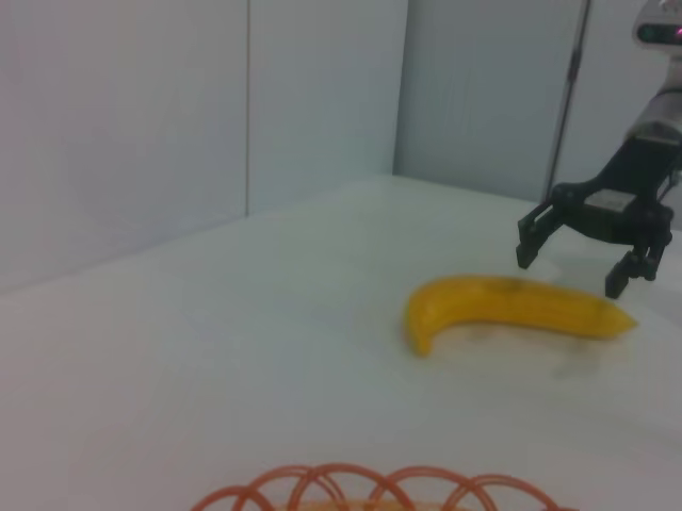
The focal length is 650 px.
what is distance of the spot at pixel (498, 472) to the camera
14.3 in.
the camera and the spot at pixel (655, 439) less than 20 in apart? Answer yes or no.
Yes.
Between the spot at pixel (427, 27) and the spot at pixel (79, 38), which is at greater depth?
The spot at pixel (427, 27).
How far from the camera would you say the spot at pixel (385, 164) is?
40.7 in.
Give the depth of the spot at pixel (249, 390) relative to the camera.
16.5 in.
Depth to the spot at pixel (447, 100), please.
39.4 in.
